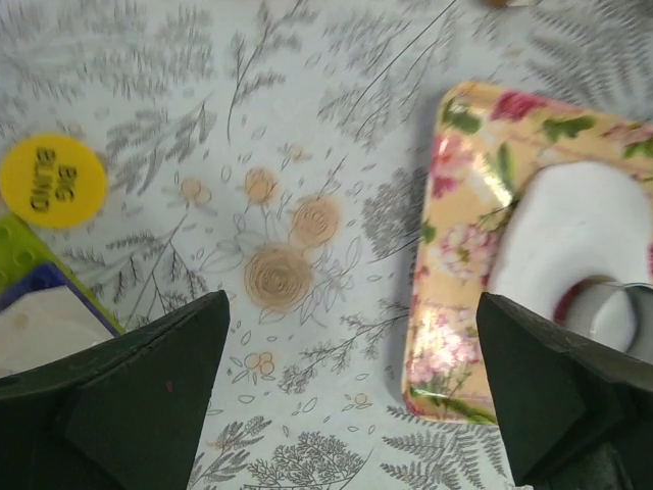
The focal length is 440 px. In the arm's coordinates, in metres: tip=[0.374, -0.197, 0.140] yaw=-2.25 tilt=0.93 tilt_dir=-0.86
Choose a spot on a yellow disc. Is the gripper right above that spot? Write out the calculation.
Yellow disc: pixel (52, 170)
Where the gripper would land: (309, 288)
Gap right in the image ~ -0.138 m
Gap up in the image ~ 0.063 m
Image right, in the arm's axes = (cos(yaw), sin(yaw)) = (cos(-2.25), sin(-2.25)) = (-0.628, -0.778)
Image up, in the arm's axes = (-sin(yaw), cos(yaw)) = (0.778, -0.628)
Move = gap right * image right + gap up * image up = -0.138 * (-0.628, -0.778) + 0.063 * (0.778, -0.628) = (0.136, 0.068) m
Target = tip + move = (0.374, -0.197) + (0.136, 0.068) = (0.510, -0.129) m
Distance to move = sqrt(0.136**2 + 0.068**2) = 0.152 m
Lined up (within 0.02 m)? 0.152 >= 0.02, so no
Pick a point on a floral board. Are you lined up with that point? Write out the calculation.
Floral board: pixel (508, 133)
Where the gripper would land: (309, 288)
Gap right in the image ~ 0.132 m
Gap up in the image ~ 0.103 m
Image right, in the arm's axes = (cos(yaw), sin(yaw)) = (cos(-2.25), sin(-2.25)) = (-0.628, -0.778)
Image up, in the arm's axes = (-sin(yaw), cos(yaw)) = (0.778, -0.628)
Move = gap right * image right + gap up * image up = 0.132 * (-0.628, -0.778) + 0.103 * (0.778, -0.628) = (-0.003, -0.167) m
Target = tip + move = (0.374, -0.197) + (-0.003, -0.167) = (0.371, -0.364) m
Distance to move = sqrt((-0.003)**2 + (-0.167)**2) = 0.167 m
Lined up (within 0.02 m)? 0.167 >= 0.02, so no
